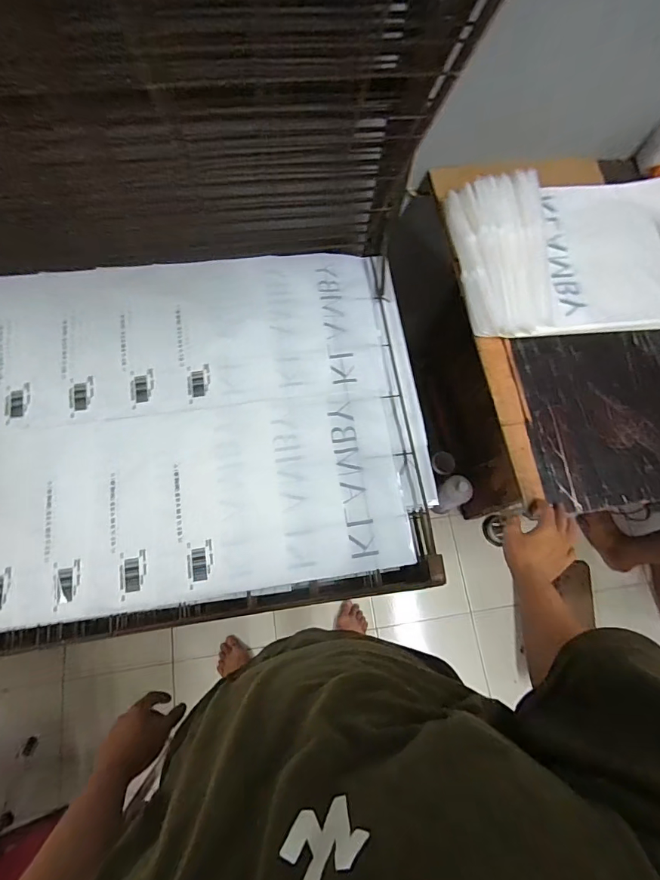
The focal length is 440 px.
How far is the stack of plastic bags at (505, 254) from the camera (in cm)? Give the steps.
Endpoints: (489, 176), (509, 337)
Physical size ≈ 29.0 cm
Size in the image = √((509 − 489)² + (337 − 176)²) = 162 px
Distance = focal length × physical size ÷ size in the image = 440 × 29.0 ÷ 162 = 78.8 cm
